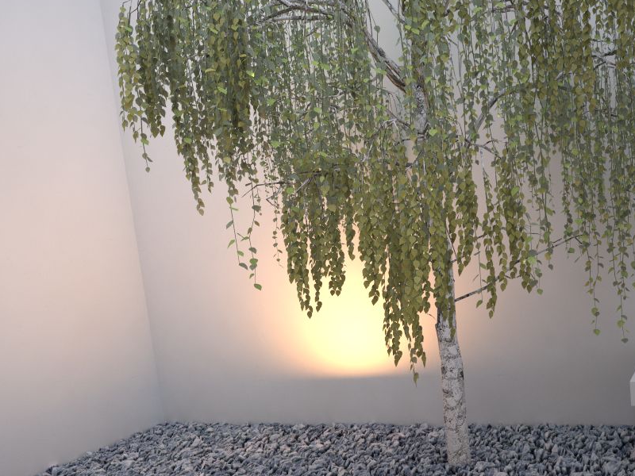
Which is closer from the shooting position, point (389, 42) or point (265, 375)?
point (389, 42)

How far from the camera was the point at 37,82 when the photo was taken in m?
4.36

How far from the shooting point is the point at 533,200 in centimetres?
328

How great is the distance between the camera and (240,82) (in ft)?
7.41

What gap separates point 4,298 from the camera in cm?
404

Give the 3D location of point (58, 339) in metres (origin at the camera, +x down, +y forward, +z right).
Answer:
(0.60, 4.25, -1.42)

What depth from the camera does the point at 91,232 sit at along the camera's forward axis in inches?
178

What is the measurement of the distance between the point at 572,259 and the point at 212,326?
2347mm

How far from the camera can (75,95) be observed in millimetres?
4547

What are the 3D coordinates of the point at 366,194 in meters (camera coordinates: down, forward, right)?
(-0.13, 2.09, 0.14)

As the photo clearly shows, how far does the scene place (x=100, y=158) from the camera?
15.2 ft

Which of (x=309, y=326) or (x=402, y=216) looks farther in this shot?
(x=309, y=326)

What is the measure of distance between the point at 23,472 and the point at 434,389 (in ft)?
7.31

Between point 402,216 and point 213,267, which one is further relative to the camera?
point 213,267

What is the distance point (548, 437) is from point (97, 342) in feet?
9.12

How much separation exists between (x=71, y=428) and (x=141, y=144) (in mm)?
1762

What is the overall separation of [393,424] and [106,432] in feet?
5.83

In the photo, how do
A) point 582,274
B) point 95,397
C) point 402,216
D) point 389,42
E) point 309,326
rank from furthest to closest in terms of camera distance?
point 95,397, point 309,326, point 389,42, point 582,274, point 402,216

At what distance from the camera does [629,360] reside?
303 cm

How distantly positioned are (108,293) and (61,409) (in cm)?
74

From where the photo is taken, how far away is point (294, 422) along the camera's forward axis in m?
4.19

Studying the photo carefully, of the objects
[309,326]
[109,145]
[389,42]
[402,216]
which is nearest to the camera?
[402,216]

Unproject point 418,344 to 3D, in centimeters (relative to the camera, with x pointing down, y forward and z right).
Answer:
(32, 200, 30)
